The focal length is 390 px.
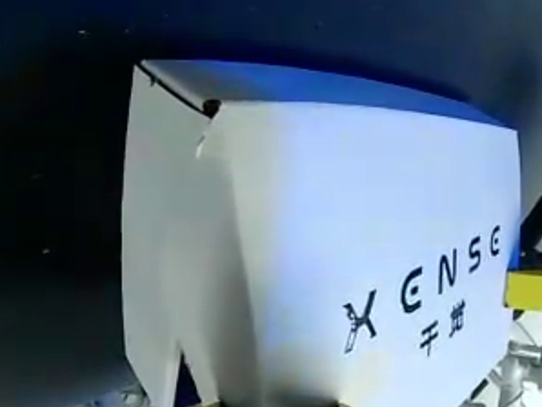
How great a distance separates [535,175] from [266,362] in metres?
0.519

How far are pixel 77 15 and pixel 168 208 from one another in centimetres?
5.9

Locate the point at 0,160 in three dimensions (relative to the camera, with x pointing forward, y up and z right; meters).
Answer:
(0.090, 0.016, -0.077)

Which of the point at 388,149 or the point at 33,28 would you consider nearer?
the point at 33,28

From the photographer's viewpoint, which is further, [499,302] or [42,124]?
[499,302]

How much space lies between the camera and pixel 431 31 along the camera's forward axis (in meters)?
0.161

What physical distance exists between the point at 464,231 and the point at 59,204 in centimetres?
15.2

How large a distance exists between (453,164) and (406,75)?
0.061m

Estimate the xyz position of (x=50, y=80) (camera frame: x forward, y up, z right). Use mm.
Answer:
(88, 35, -59)

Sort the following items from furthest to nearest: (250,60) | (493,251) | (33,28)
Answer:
(493,251) > (250,60) > (33,28)

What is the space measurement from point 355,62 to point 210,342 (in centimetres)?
12.0

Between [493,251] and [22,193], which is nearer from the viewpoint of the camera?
[22,193]

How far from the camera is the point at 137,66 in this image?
0.330ft

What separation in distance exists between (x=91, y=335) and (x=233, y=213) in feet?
0.378

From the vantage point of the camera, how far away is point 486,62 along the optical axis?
7.97 inches

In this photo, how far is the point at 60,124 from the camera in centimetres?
9.7

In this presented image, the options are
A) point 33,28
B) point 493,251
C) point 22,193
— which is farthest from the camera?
point 493,251

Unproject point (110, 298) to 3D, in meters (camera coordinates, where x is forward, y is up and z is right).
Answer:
(0.147, -0.038, -0.067)

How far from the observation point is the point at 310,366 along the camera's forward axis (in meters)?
0.093

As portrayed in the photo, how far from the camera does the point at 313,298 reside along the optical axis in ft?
0.302

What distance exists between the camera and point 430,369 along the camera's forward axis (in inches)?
5.28

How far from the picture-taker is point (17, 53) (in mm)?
78

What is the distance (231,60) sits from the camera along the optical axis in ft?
0.390
